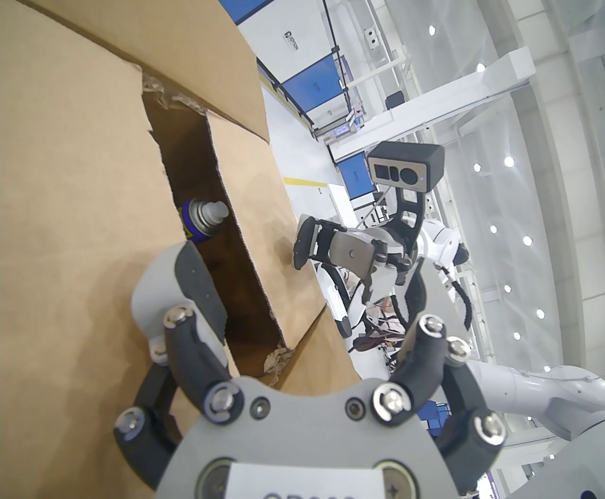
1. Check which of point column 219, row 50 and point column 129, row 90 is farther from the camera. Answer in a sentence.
Of point column 219, row 50 and point column 129, row 90, the camera is farther from point column 219, row 50.
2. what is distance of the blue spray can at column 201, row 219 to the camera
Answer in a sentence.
The distance between the lens and the blue spray can at column 201, row 219 is 21.4 centimetres.
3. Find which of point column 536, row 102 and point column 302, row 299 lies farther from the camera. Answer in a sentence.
Of point column 536, row 102 and point column 302, row 299, the one sitting further away is point column 536, row 102.
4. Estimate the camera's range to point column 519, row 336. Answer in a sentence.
From the lens, point column 519, row 336 is about 546.4 centimetres away.
